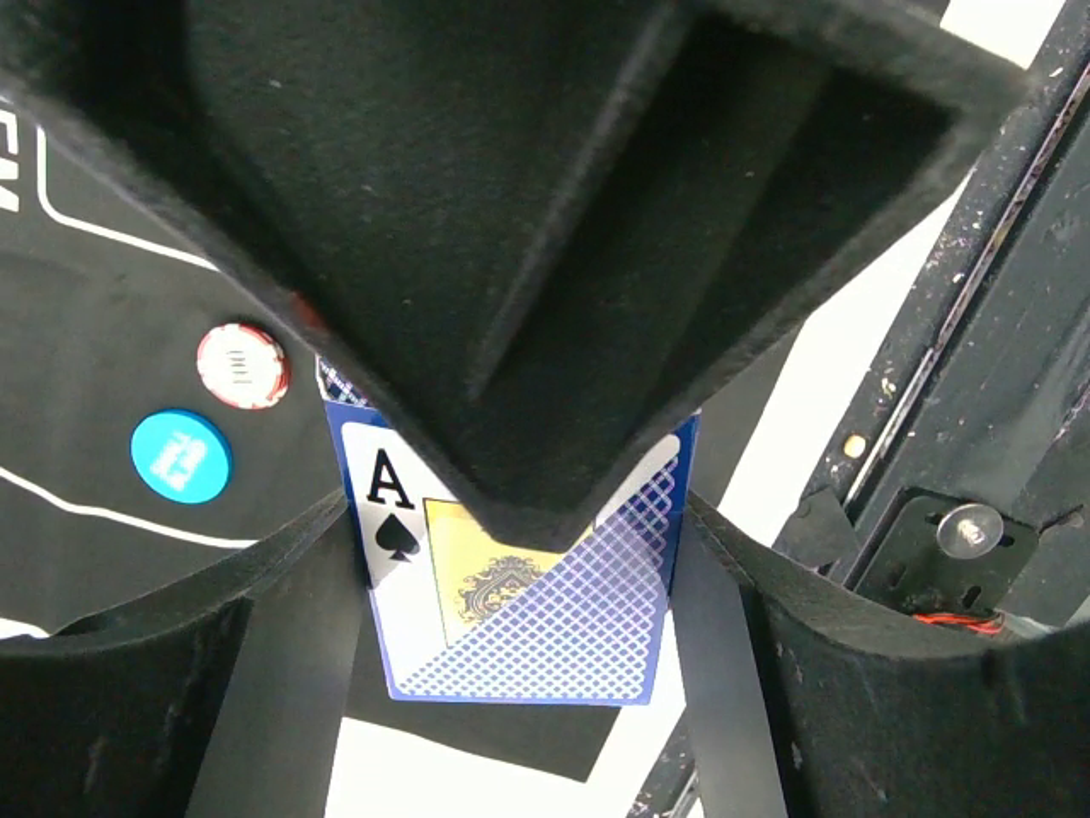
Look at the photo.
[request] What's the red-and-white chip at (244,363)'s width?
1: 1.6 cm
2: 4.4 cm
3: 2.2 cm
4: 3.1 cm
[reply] 2: 4.4 cm
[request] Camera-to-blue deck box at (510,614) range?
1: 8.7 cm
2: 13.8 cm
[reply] 2: 13.8 cm
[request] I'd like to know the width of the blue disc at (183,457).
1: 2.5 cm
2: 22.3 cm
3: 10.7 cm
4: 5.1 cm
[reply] 4: 5.1 cm
